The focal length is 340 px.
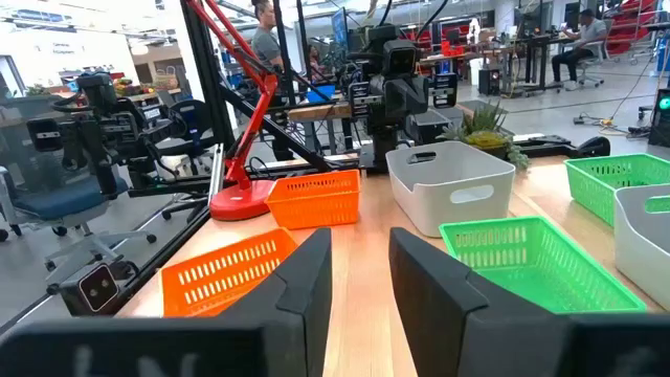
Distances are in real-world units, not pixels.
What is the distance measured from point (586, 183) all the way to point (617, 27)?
192.81 inches

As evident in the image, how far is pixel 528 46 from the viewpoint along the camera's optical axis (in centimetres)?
417.8

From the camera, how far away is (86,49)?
10.535 feet

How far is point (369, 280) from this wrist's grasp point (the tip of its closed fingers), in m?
0.288

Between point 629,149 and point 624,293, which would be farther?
point 629,149

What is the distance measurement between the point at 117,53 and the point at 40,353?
426.1 centimetres

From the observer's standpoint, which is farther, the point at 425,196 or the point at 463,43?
the point at 463,43

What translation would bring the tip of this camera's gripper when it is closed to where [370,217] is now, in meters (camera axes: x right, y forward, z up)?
(0.046, 0.437, -0.026)

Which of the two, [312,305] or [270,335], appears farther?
[312,305]

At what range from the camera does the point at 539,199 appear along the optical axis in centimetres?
51.8

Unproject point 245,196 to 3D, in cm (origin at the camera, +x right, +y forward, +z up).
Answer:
(-17.6, 66.4, -1.3)

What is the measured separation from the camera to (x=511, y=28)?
4.076 m

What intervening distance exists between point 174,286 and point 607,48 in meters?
5.354

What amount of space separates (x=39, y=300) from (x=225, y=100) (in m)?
2.204

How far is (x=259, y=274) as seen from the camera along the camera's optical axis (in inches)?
16.30

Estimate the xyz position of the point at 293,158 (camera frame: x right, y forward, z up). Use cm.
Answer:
(-10.7, 88.1, 8.1)

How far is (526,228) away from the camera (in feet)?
1.204

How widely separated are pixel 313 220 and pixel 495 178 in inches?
10.69

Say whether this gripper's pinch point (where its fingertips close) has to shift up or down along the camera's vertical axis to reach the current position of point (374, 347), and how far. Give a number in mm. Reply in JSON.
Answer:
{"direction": "down", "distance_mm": 118}

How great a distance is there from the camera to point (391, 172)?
1.848ft

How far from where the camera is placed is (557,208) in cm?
48.6

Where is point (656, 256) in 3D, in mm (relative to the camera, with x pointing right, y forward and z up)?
(292, 304, -60)

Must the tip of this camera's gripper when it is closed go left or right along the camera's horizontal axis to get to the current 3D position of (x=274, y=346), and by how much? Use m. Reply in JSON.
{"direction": "left", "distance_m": 0.017}

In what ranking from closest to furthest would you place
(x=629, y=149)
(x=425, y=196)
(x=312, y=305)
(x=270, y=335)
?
(x=270, y=335)
(x=312, y=305)
(x=425, y=196)
(x=629, y=149)

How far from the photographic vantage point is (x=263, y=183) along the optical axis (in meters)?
0.719

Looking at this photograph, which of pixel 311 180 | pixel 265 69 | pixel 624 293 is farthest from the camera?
pixel 265 69

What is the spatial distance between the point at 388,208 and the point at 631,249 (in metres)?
0.313
